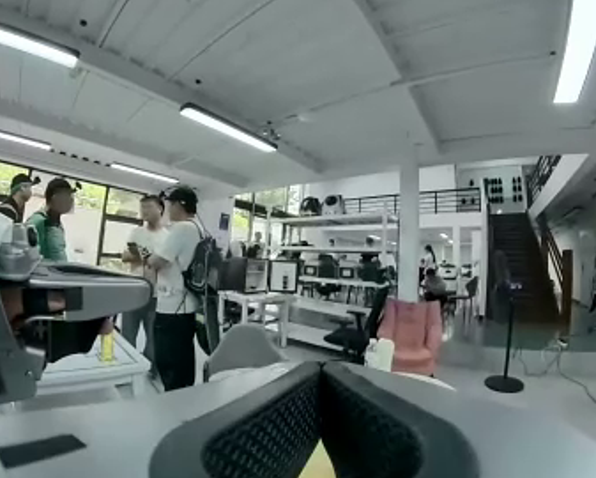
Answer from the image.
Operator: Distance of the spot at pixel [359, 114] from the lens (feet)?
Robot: Approx. 9.2 feet
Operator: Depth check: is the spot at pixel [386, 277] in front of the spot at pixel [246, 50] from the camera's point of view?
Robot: Nope
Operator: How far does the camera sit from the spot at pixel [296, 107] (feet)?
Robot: Approx. 9.2 feet
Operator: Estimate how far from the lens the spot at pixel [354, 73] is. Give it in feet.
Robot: Approx. 7.0 feet
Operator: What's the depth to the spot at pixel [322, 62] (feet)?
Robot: Approx. 6.7 feet
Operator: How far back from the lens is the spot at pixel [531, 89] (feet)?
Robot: Approx. 5.8 feet
